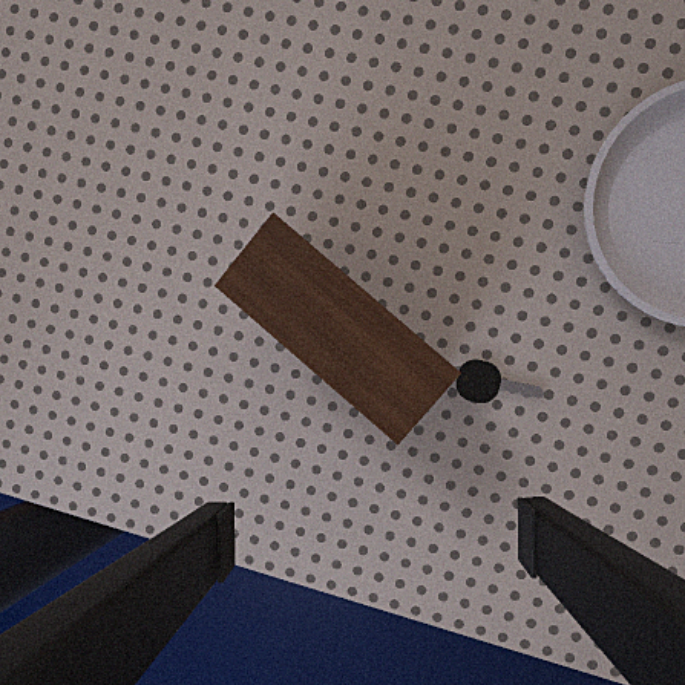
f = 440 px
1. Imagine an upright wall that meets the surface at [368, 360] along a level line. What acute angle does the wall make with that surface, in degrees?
90°
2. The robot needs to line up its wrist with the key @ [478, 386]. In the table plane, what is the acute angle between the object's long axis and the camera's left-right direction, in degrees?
12°
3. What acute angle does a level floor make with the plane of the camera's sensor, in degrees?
9°
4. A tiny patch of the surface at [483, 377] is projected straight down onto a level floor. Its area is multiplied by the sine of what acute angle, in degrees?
90°
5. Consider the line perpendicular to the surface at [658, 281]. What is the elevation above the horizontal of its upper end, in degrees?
89°
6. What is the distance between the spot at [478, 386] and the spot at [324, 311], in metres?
0.116 metres
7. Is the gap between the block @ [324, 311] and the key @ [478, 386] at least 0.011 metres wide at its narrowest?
no
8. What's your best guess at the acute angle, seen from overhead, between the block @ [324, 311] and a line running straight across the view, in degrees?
41°
